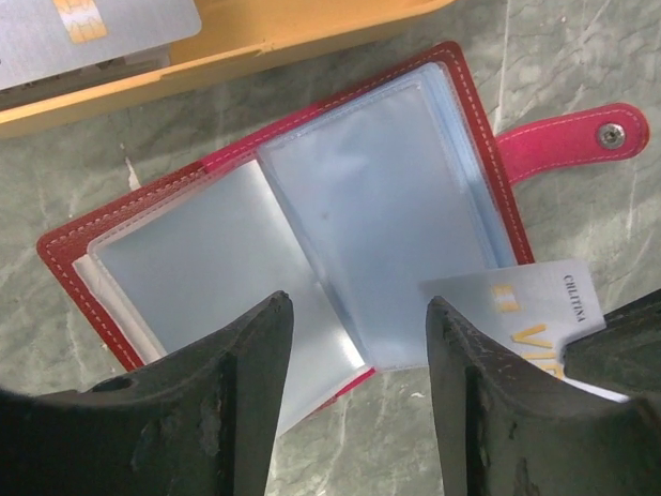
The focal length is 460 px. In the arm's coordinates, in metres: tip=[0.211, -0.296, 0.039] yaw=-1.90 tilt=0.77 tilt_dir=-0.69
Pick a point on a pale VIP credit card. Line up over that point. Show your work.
Pale VIP credit card: at (27, 33)
Going straight down, the gripper lands at: (341, 284)
Error right in the image ≈ -0.083 m
Error up in the image ≈ 0.073 m
Image right, in the arm's axes = (cos(yaw), sin(yaw)) = (cos(-1.90), sin(-1.90)) = (-0.323, -0.946)
Image up, in the arm's axes = (-sin(yaw), cos(yaw)) = (0.946, -0.323)
Move = error right × image right + error up × image up = -0.083 × (-0.323, -0.946) + 0.073 × (0.946, -0.323) = (0.096, 0.055) m
Target = tip + move = (0.211, -0.296) + (0.096, 0.055) = (0.307, -0.241) m
Length of the move = √(0.096² + 0.055²) = 0.111 m
Lined up before moving (within 0.02 m)? 0.111 ≥ 0.02, so no
